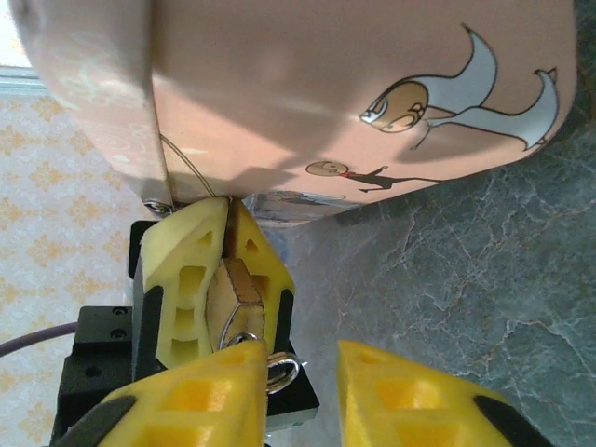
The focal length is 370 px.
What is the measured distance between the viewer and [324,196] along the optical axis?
0.125 meters

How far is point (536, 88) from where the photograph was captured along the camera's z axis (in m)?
0.064

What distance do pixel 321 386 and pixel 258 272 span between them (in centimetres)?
18.7

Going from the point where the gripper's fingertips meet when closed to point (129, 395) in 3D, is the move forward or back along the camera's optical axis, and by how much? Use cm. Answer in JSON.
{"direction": "back", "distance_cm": 2.8}

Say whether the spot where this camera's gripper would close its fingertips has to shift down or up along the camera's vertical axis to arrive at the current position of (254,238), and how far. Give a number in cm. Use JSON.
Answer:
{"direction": "up", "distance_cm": 2.9}

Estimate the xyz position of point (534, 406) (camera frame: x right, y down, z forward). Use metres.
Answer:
(0.068, 0.055, 0.106)

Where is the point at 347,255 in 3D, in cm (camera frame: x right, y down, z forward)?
(2.8, 2.2, 22.3)

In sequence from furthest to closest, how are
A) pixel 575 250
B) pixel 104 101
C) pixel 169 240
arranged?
pixel 169 240 > pixel 575 250 > pixel 104 101

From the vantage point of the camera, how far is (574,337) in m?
0.094

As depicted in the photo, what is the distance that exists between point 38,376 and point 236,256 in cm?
68.7

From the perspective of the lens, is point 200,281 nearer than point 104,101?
No

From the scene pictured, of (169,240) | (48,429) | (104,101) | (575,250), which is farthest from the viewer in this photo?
(48,429)

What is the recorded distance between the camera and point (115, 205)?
70.3 cm

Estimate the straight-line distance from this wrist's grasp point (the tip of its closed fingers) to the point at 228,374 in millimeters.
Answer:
26

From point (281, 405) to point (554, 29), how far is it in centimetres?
14.9

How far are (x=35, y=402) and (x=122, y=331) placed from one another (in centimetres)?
62.1

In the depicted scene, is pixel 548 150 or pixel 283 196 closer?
pixel 548 150

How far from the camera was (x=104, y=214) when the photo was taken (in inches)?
27.33

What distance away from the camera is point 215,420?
0.058m

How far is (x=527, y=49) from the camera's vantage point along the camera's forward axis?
6.1 centimetres

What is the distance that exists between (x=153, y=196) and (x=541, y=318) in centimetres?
13.1

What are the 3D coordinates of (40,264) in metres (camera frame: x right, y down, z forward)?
(-0.468, 0.078, 0.646)

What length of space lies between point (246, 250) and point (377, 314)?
0.306ft

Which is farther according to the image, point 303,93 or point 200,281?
point 200,281

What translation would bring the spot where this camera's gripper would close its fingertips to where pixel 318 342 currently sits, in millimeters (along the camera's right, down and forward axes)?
(13, 60, 190)

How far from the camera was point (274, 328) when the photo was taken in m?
0.138

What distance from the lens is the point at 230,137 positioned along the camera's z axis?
0.247 ft
